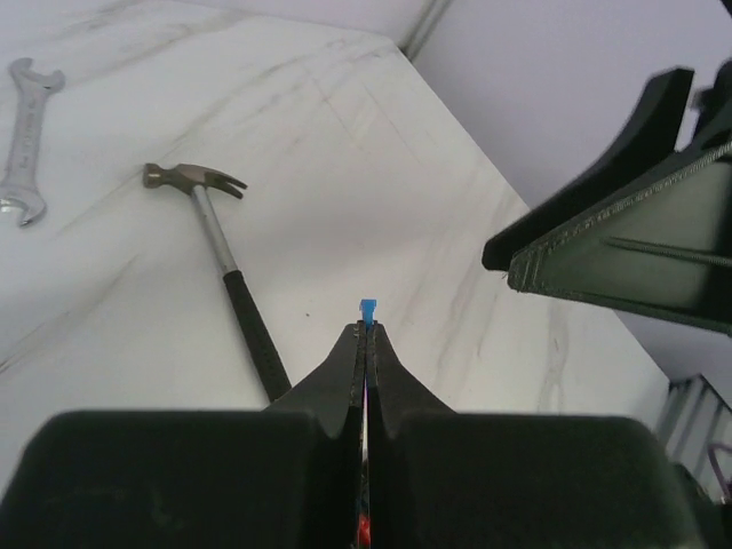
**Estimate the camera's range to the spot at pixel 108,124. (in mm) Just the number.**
375

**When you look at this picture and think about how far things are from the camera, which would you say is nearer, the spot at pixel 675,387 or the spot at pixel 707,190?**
spot at pixel 707,190

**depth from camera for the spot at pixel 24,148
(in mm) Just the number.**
324

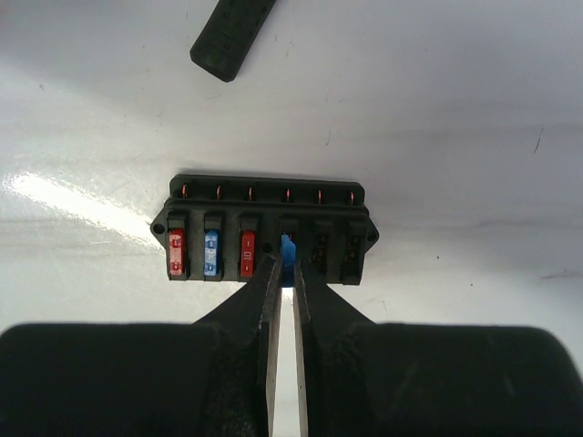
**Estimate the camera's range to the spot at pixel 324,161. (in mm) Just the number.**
179

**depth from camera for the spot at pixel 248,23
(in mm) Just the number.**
146

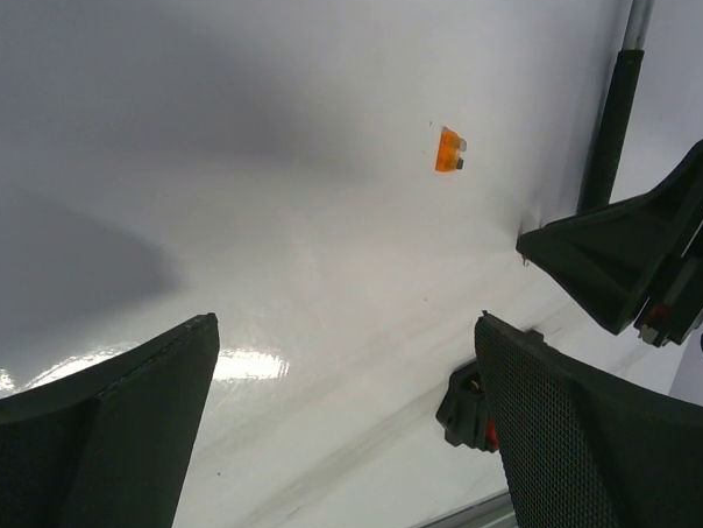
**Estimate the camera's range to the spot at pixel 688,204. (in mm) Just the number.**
193

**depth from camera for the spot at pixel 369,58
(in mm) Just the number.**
184

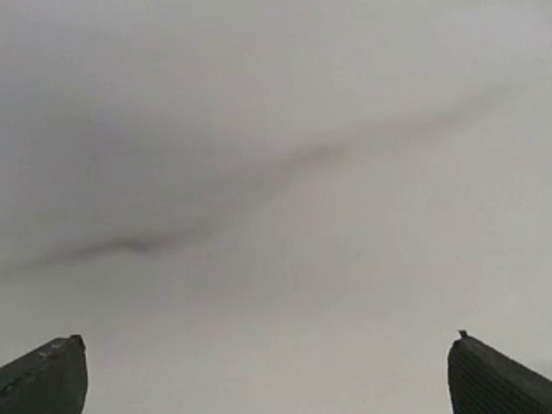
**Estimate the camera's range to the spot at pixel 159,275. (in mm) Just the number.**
237

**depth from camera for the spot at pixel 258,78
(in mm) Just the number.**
268

